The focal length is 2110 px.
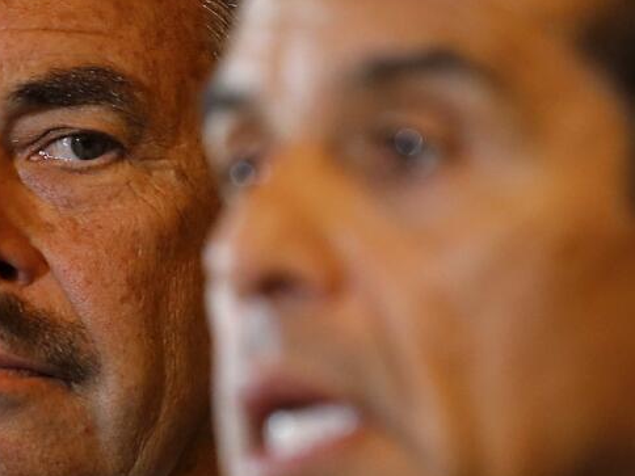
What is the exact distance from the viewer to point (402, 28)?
1206 mm

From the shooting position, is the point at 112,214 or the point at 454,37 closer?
the point at 454,37

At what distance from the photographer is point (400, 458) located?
1169 mm

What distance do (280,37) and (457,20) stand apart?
113 mm

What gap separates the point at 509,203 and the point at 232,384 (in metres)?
0.19

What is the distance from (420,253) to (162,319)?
1010 mm

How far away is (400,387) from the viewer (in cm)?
117

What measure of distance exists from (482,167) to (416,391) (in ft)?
0.43

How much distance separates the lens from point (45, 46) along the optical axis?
2.17 meters

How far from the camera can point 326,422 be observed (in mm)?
1189

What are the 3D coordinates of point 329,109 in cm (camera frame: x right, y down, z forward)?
(1, -7, 121)

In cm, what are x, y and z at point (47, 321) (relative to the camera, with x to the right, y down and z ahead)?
(-27, 8, 210)

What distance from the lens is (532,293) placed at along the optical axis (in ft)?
3.82

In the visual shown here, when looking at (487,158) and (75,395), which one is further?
(75,395)

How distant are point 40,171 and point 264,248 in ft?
3.33

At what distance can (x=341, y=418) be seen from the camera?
1.18 m

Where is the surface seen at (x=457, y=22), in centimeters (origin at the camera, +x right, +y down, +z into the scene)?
(8, -12, 120)

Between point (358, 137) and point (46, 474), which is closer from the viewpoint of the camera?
point (358, 137)

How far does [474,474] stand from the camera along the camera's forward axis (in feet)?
3.81

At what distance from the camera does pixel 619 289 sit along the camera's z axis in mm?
1182

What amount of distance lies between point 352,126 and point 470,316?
131 mm
